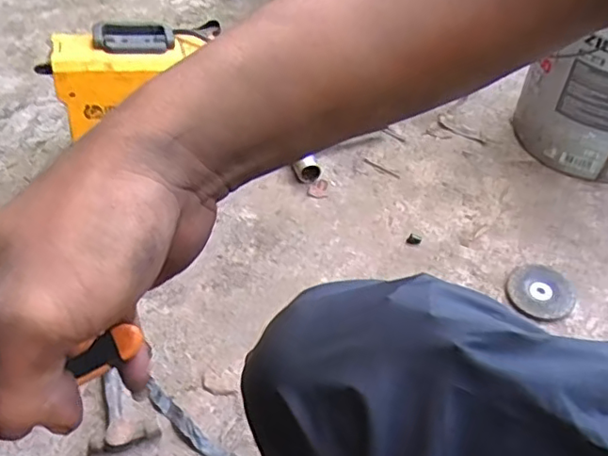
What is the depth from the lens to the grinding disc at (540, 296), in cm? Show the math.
Edge pixels: (505, 293), (574, 293)
True size parallel to the image plane: about 10.4 cm
Size in pixels = 574 - 505 = 69 px
Focal length: about 580 px
Distance = focal length * true size / size in pixels = 580 * 10.4 / 69 = 87.4 cm
